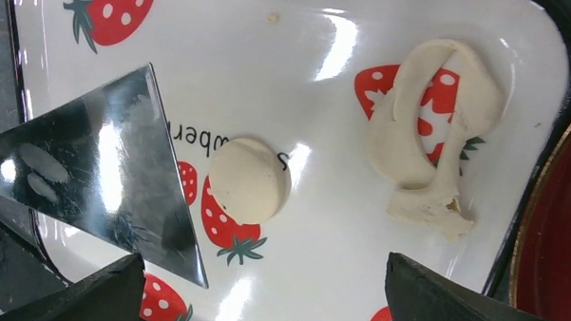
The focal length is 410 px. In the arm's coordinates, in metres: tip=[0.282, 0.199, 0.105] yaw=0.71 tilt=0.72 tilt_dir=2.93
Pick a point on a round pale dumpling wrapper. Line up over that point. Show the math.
Round pale dumpling wrapper: pixel (245, 173)
Going straight down, the gripper lands at: (346, 196)
Error right in the image ≈ -0.063 m
Error up in the image ≈ 0.008 m
Image right, in the arm's axes = (cos(yaw), sin(yaw)) = (cos(0.71), sin(0.71)) = (0.758, 0.652)
Image up, in the arm's axes = (-sin(yaw), cos(yaw)) = (-0.652, 0.758)
Move = error right × image right + error up × image up = -0.063 × (0.758, 0.652) + 0.008 × (-0.652, 0.758) = (-0.053, -0.035) m
New position = tip + move = (0.282, 0.199) + (-0.053, -0.035) = (0.229, 0.164) m
Distance to move = √((-0.053)² + (-0.035)²) = 0.064 m
Lined up to begin with (within 0.02 m)? 0.064 ≥ 0.02, so no
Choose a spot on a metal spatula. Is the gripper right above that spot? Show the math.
Metal spatula: pixel (81, 163)
Going straight down, the gripper lands at: (346, 196)
Error right in the image ≈ -0.062 m
Error up in the image ≈ 0.035 m
Image right, in the arm's axes = (cos(yaw), sin(yaw)) = (cos(0.71), sin(0.71)) = (0.758, 0.652)
Image up, in the arm's axes = (-sin(yaw), cos(yaw)) = (-0.652, 0.758)
Move = error right × image right + error up × image up = -0.062 × (0.758, 0.652) + 0.035 × (-0.652, 0.758) = (-0.070, -0.014) m
New position = tip + move = (0.282, 0.199) + (-0.070, -0.014) = (0.212, 0.185) m
Distance to move = √((-0.070)² + (-0.014)²) = 0.071 m
Lined up (within 0.02 m)? 0.071 ≥ 0.02, so no
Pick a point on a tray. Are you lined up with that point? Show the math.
Tray: pixel (276, 57)
Going straight down, the gripper lands at: (346, 196)
Error right in the image ≈ -0.043 m
Error up in the image ≈ 0.074 m
Image right, in the arm's axes = (cos(yaw), sin(yaw)) = (cos(0.71), sin(0.71)) = (0.758, 0.652)
Image up, in the arm's axes = (-sin(yaw), cos(yaw)) = (-0.652, 0.758)
Move = error right × image right + error up × image up = -0.043 × (0.758, 0.652) + 0.074 × (-0.652, 0.758) = (-0.081, 0.028) m
New position = tip + move = (0.282, 0.199) + (-0.081, 0.028) = (0.201, 0.227) m
Distance to move = √((-0.081)² + 0.028²) = 0.086 m
Lined up (within 0.02 m)? 0.086 ≥ 0.02, so no
